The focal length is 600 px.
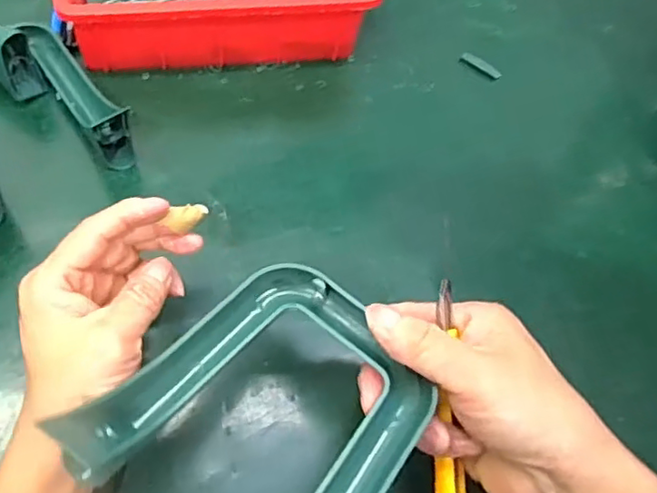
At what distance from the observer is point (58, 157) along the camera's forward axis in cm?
44.5

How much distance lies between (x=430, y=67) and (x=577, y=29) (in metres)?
0.149

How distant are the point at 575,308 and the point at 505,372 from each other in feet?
0.538

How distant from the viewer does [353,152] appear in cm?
45.9

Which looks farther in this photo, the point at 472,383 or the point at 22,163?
the point at 22,163

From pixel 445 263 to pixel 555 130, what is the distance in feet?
0.503

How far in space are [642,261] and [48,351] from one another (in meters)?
0.398

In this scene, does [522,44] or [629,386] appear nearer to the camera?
[629,386]

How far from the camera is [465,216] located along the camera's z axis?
1.465 feet

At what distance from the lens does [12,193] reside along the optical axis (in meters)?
0.429

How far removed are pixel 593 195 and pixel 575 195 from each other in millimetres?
12

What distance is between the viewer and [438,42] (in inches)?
20.62

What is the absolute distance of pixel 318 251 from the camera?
16.51 inches

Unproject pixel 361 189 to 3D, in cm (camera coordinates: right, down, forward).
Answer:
(2.0, -4.4, 44.5)

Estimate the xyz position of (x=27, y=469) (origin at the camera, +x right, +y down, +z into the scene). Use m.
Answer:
(-0.142, 0.104, 0.268)

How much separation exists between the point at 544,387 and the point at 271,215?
8.12 inches

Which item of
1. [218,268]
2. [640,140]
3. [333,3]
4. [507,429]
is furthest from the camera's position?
[640,140]

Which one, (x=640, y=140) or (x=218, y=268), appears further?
(x=640, y=140)

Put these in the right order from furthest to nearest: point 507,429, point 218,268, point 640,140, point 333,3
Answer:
point 640,140, point 333,3, point 218,268, point 507,429

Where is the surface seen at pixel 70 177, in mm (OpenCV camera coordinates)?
(-207, -56, 446)

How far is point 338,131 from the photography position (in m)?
0.466

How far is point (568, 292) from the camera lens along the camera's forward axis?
0.441 meters

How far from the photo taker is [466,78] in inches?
20.24
